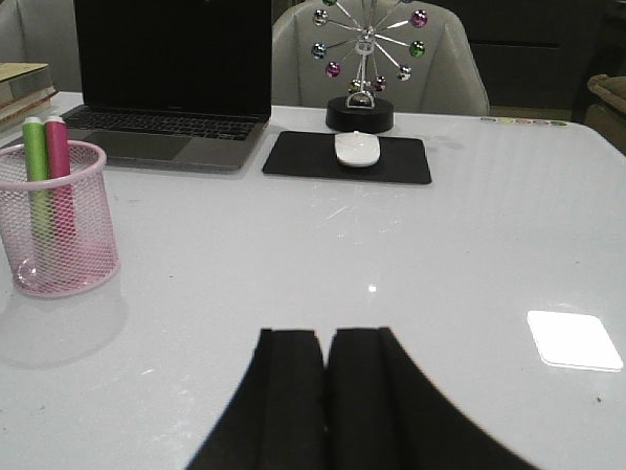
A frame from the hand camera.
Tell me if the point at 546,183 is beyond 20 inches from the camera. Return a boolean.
True
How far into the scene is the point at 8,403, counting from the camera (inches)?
12.5 inches
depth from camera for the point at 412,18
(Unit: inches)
28.3 inches
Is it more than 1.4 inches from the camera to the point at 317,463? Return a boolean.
True
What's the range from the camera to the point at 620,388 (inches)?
13.4 inches
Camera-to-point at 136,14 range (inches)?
30.1 inches
